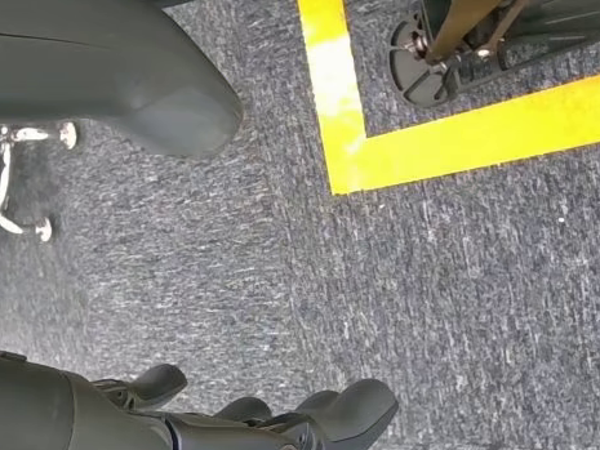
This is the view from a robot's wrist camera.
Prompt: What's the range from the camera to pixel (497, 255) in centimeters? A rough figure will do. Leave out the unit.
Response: 57

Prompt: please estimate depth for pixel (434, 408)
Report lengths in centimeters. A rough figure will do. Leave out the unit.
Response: 63

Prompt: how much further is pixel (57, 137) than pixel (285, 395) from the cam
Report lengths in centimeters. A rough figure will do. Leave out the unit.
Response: 23

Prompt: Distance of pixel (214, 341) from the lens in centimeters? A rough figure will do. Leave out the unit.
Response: 80

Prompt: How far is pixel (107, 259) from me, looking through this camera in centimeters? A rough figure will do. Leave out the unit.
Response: 92

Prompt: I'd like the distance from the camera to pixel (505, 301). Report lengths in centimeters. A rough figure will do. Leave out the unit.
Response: 57

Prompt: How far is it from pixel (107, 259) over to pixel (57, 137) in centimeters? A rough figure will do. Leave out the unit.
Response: 24

